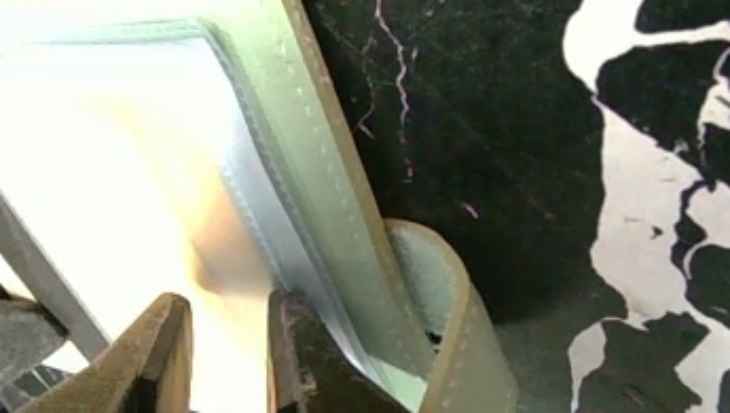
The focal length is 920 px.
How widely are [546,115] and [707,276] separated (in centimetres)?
2.5

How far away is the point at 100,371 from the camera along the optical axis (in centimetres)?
10.3

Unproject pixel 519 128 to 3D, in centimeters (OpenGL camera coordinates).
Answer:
(1.7, 0.9, -10.5)

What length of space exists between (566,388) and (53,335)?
0.104 metres

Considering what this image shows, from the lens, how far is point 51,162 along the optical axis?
0.151 metres

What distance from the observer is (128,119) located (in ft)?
0.440

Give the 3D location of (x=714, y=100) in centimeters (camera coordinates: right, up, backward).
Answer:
(3.3, 1.0, -9.0)

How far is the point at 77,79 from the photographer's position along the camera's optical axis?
0.439 ft

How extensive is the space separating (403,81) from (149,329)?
4.8 cm

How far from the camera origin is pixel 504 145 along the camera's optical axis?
10.8 cm

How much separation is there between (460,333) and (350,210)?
0.072 ft

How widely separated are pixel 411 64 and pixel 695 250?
0.037 m

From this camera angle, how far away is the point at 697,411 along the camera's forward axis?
121mm

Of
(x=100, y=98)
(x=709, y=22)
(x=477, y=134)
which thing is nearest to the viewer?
(x=709, y=22)

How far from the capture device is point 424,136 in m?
0.114

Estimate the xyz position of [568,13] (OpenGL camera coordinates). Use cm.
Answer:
(2.0, 1.9, -9.2)

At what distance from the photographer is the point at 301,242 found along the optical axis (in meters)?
0.132

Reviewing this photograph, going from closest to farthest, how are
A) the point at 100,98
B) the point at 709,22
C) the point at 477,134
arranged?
the point at 709,22 → the point at 477,134 → the point at 100,98

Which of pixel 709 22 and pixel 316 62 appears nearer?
pixel 709 22

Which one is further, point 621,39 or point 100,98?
point 100,98

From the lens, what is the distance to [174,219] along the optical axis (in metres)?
0.145

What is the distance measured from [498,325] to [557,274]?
0.056 ft
